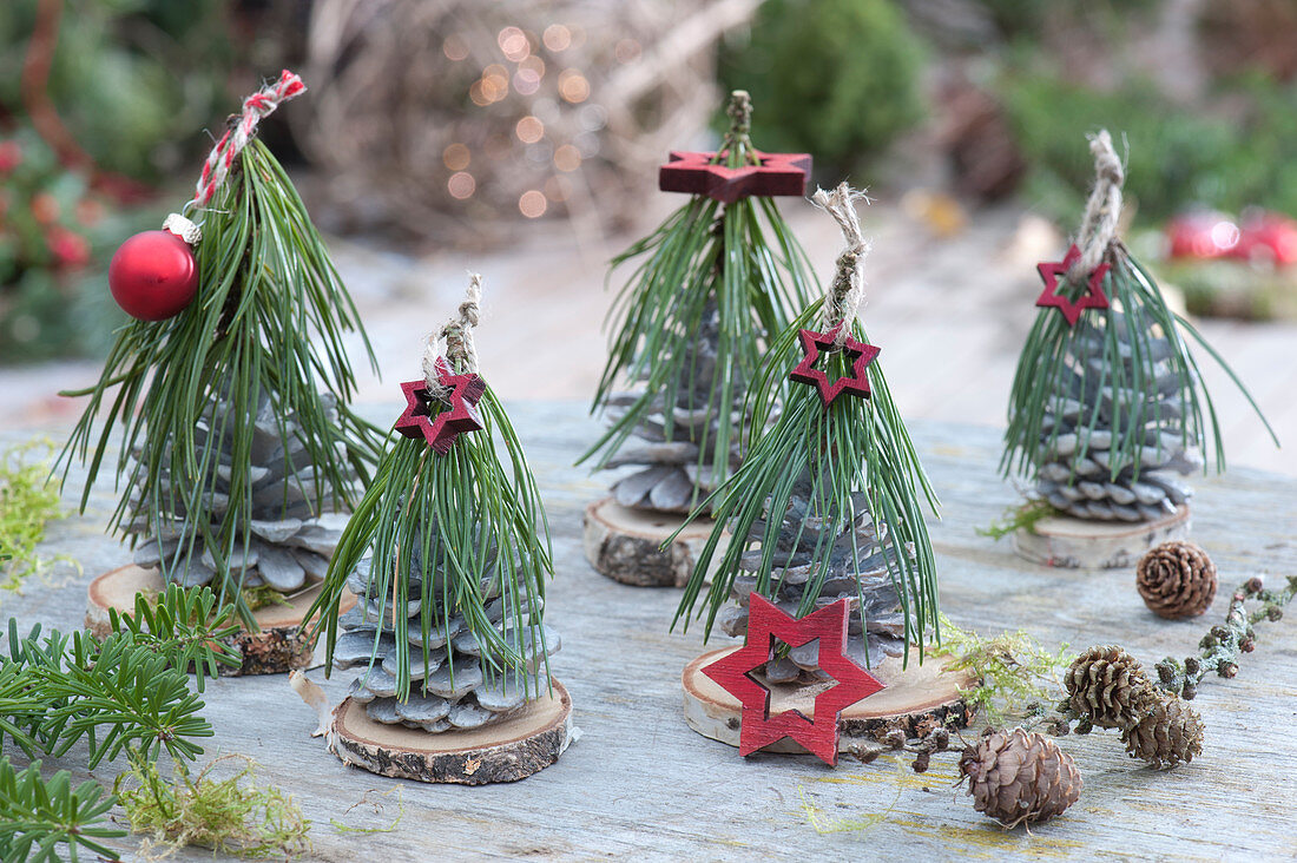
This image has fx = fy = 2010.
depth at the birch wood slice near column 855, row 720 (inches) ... 18.5
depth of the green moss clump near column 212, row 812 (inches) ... 17.0
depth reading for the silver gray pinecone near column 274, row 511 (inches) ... 20.9
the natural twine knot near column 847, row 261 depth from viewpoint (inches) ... 17.8
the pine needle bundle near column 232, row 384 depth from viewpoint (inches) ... 19.9
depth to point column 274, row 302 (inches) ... 20.2
